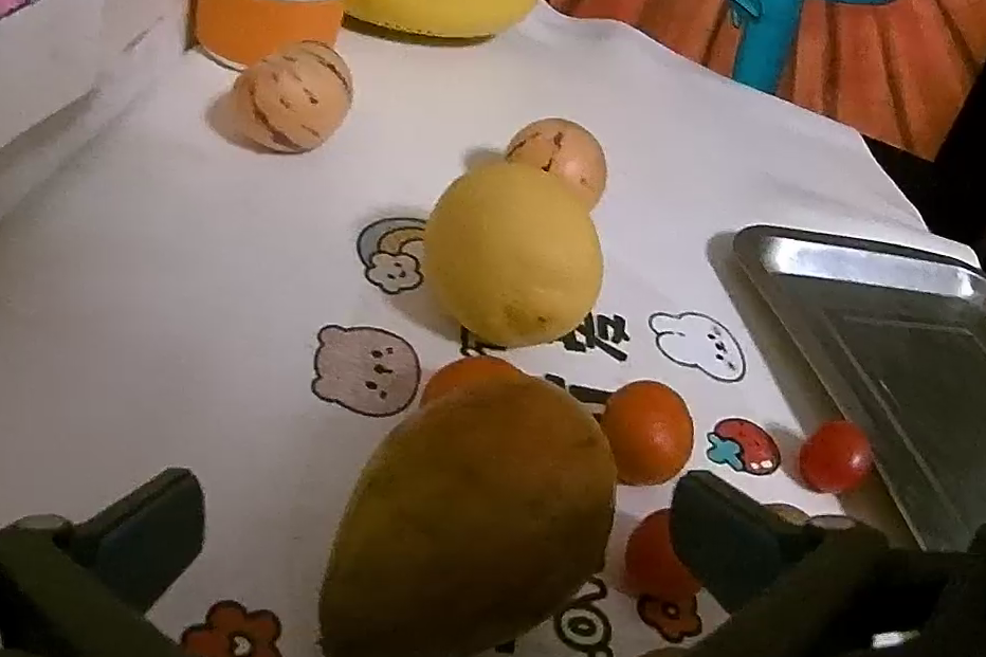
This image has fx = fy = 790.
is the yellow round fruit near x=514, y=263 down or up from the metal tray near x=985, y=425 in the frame Up.
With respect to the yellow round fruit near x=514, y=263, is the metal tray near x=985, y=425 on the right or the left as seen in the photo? Right.
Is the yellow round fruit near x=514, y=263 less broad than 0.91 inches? No.
